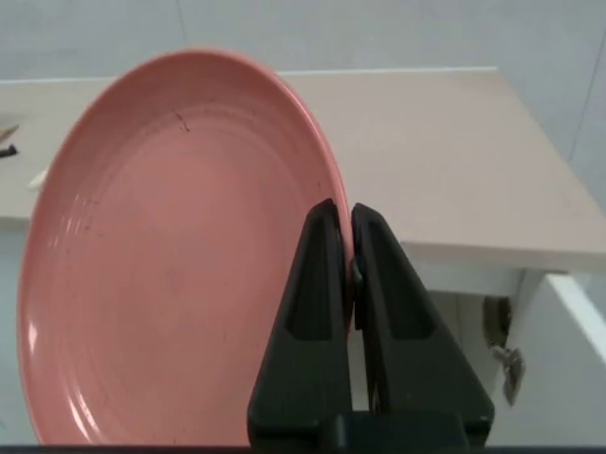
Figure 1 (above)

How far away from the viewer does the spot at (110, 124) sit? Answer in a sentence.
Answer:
That's 166 millimetres.
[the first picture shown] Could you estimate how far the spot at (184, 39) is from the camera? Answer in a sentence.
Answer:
I'd say 846 millimetres.
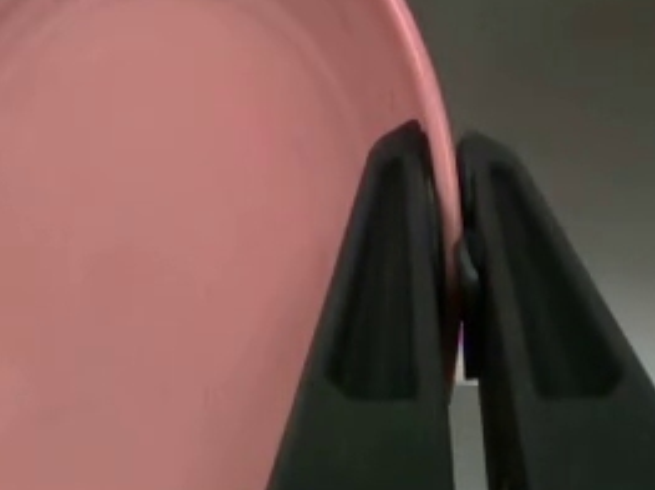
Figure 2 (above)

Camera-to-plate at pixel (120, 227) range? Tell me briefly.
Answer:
Around 162 millimetres.
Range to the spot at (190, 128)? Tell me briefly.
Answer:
Maybe 154 millimetres.
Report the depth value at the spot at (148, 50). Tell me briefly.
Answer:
Roughly 158 millimetres from the viewpoint.
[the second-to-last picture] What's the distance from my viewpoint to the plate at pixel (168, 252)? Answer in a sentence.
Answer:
It's about 163 millimetres away.
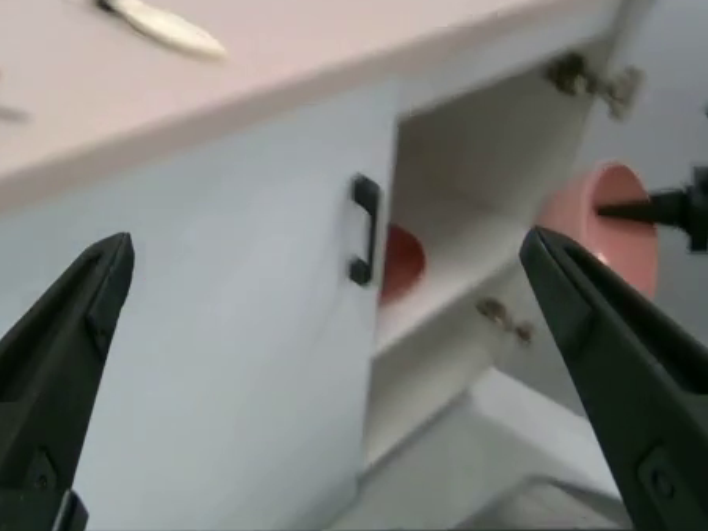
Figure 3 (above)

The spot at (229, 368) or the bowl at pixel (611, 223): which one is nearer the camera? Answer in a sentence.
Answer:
That's the spot at (229, 368).
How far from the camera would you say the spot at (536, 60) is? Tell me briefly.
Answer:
501 millimetres from the camera.
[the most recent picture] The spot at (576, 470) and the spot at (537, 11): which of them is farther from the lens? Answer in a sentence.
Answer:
That's the spot at (576, 470).
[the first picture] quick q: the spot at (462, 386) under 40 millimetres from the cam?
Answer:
no
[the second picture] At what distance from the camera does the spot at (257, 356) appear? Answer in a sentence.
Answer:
That's 145 millimetres.
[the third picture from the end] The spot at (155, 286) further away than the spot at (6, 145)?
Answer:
no
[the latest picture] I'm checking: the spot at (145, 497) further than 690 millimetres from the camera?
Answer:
no
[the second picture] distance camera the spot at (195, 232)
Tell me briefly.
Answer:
Approximately 154 millimetres.
